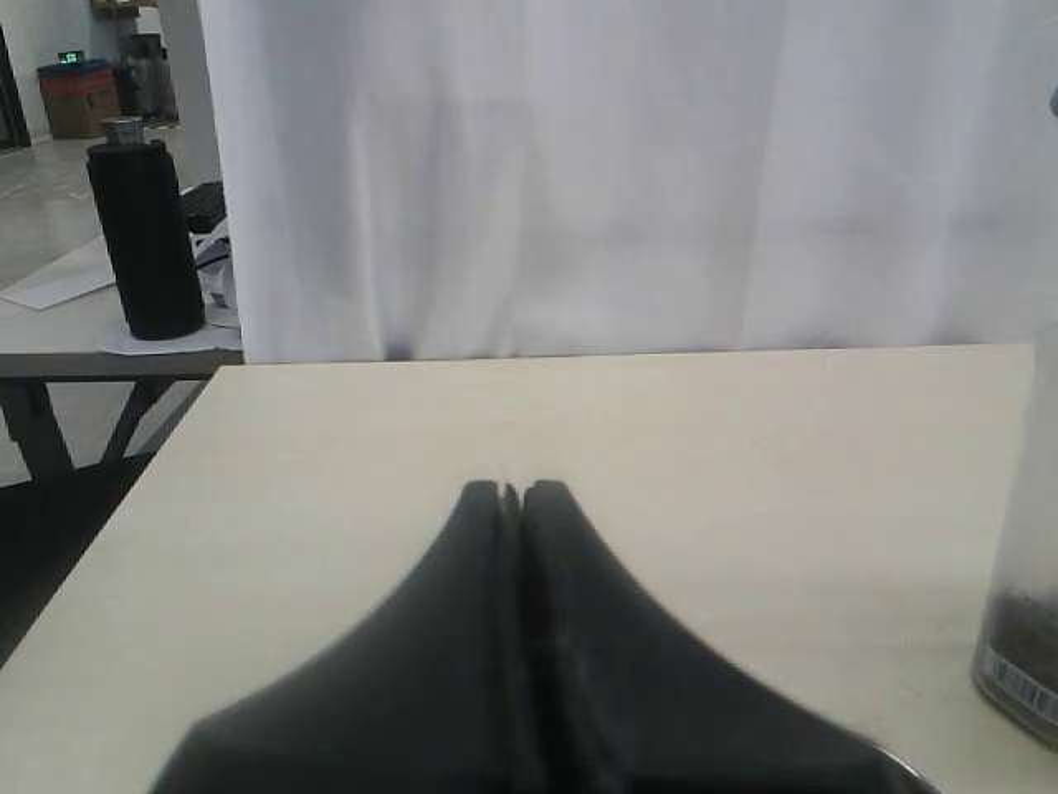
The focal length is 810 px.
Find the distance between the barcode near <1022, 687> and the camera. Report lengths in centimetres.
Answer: 33.9 cm
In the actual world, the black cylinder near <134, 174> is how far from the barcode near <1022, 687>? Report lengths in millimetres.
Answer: 703 mm
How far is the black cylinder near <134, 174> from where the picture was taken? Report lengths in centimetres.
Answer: 69.1 cm
